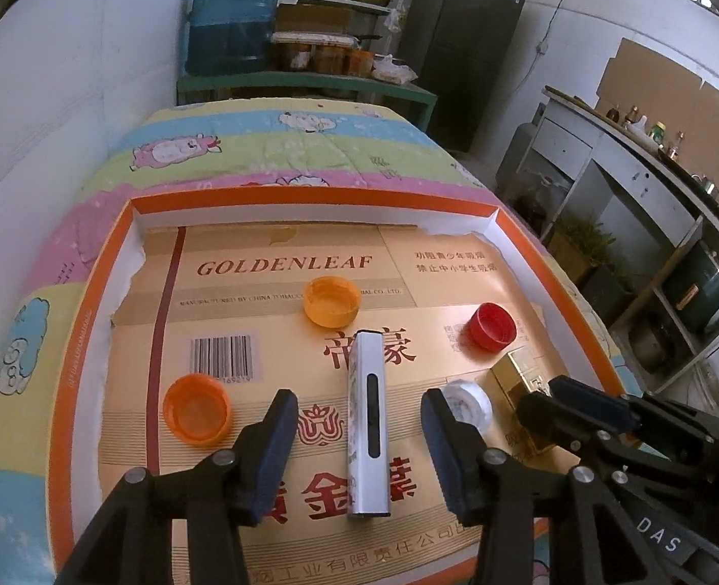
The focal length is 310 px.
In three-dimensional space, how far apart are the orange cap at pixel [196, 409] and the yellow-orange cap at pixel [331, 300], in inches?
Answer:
3.5
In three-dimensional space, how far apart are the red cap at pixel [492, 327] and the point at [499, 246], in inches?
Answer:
4.2
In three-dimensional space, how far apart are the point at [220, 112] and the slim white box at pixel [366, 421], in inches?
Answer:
20.5
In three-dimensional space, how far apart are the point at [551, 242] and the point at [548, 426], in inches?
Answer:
51.6
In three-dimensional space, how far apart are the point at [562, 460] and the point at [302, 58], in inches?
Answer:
41.7
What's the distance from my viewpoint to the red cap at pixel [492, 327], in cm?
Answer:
18.3
